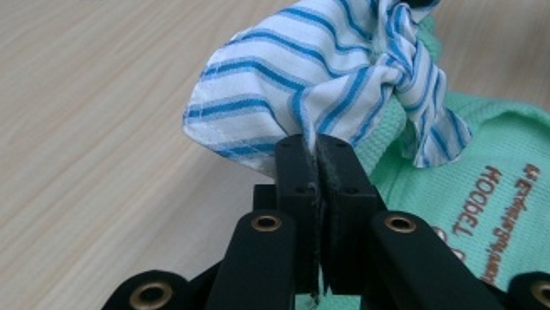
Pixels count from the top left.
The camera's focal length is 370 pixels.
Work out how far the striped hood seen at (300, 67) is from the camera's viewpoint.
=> It's 0.117 metres away.
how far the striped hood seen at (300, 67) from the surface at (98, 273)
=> Just about 0.153 metres.
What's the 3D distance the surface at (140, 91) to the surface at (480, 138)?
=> About 0.226 metres.
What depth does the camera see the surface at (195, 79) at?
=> It's roughly 0.262 metres from the lens.
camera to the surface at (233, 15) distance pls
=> Approximately 0.299 metres.
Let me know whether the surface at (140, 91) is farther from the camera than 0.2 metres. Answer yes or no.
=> Yes
